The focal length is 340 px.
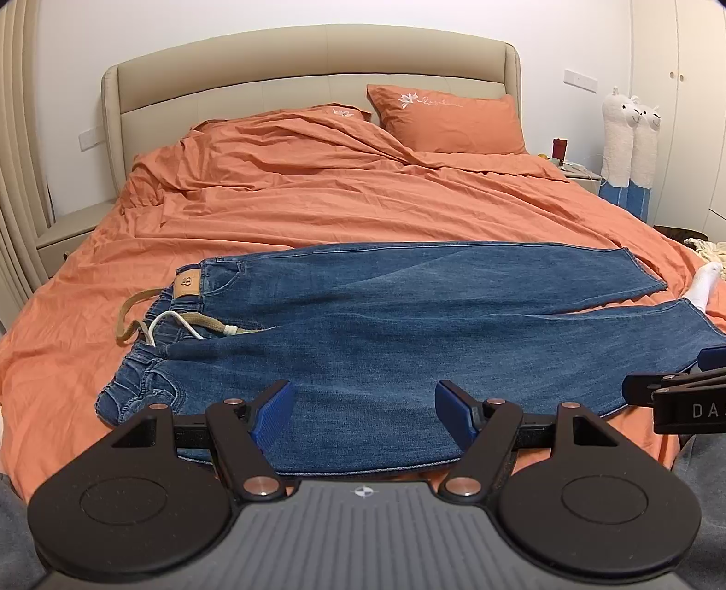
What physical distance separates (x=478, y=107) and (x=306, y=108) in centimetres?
74.1

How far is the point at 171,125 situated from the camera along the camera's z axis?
1134 millimetres

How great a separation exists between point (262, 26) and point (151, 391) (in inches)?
59.04

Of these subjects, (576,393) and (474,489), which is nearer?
(474,489)

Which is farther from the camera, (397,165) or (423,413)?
(397,165)

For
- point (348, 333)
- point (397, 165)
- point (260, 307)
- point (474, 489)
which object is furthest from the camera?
point (397, 165)

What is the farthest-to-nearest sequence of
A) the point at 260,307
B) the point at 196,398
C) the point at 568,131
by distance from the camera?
the point at 568,131 > the point at 260,307 > the point at 196,398

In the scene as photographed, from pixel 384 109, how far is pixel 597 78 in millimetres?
1701

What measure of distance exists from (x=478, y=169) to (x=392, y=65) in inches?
25.82

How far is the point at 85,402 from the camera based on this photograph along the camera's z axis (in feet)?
1.049

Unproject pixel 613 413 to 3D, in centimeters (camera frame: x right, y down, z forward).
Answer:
(30.1, 14.0, 31.2)

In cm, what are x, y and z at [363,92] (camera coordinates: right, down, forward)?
(0.3, -87.0, 129.4)

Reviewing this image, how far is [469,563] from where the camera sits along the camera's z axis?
3.9cm

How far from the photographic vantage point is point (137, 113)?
1.075 metres

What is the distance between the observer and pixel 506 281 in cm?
56.4

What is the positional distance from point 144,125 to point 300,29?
76.8 cm

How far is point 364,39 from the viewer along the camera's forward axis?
118.4 centimetres

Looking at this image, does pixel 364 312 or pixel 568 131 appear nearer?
pixel 364 312

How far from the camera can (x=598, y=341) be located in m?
0.431

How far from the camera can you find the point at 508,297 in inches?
20.84

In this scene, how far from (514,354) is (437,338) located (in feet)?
0.355

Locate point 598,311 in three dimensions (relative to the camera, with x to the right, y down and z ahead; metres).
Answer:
(0.399, 0.025, 0.483)

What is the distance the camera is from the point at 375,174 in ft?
3.335
